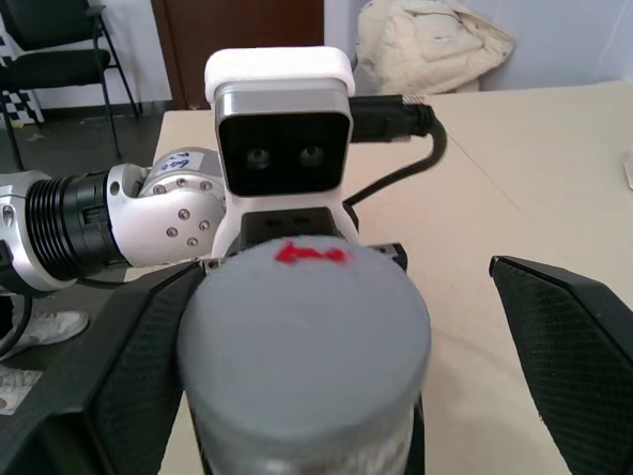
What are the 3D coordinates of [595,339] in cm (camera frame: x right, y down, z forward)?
(4.5, 1.6, 6.7)

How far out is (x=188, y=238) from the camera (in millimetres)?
217

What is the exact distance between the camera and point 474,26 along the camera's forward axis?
1.037 m

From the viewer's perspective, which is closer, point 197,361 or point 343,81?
point 197,361

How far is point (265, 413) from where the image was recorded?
0.066m

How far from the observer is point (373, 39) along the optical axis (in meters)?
1.163

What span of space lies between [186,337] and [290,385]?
0.076ft

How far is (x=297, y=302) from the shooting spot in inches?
3.13

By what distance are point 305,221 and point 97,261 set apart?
13.6 centimetres

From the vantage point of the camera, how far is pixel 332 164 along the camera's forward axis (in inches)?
5.47

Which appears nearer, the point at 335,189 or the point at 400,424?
the point at 400,424

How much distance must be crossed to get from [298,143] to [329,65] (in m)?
0.025

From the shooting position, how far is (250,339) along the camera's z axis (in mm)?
75

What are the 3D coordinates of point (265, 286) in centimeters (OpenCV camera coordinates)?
(-1.0, 0.9, 8.4)

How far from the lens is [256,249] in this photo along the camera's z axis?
0.094m

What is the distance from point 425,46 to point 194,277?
1.094 m

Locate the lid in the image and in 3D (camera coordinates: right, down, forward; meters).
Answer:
(303, 327), at (-0.002, 0.016, 0.075)

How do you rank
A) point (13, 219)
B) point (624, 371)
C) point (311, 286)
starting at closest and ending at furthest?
point (624, 371)
point (311, 286)
point (13, 219)
